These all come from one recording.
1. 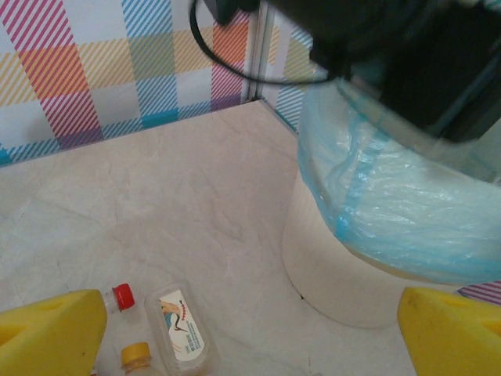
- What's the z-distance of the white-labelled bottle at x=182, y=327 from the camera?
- 338 millimeters or so.
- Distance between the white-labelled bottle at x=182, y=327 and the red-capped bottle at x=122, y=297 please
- Just about 87 millimeters.
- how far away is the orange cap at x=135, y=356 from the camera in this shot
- About 327 millimeters from the camera.
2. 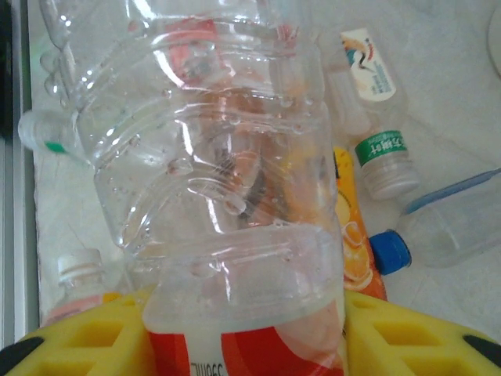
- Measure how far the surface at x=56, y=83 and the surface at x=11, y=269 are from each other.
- roughly 172 millimeters
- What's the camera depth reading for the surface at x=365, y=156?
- The depth is 258 millimeters.
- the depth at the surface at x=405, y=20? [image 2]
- Around 355 millimeters.
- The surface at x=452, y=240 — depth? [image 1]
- That's 219 millimeters.
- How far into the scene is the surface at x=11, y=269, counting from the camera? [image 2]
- That's 266 millimeters.
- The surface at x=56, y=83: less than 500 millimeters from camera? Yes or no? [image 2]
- yes
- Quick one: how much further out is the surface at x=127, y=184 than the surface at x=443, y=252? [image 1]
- Estimated 309 millimeters.
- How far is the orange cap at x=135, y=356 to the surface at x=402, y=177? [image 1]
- I'd say 316 millimeters.
